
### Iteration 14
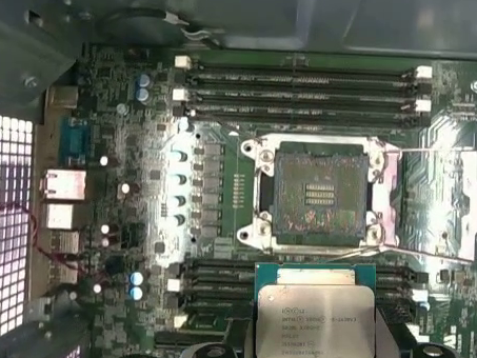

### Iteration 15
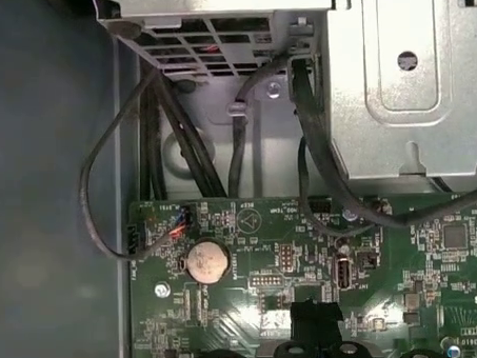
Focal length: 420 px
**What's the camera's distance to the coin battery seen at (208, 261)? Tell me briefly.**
From the viewpoint of this photo, the coin battery seen at (208, 261) is 20.2 centimeters away.

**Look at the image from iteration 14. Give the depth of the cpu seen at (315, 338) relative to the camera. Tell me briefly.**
The distance between the lens and the cpu seen at (315, 338) is 14.6 centimeters.

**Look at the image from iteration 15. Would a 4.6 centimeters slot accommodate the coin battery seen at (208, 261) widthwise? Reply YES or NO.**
YES

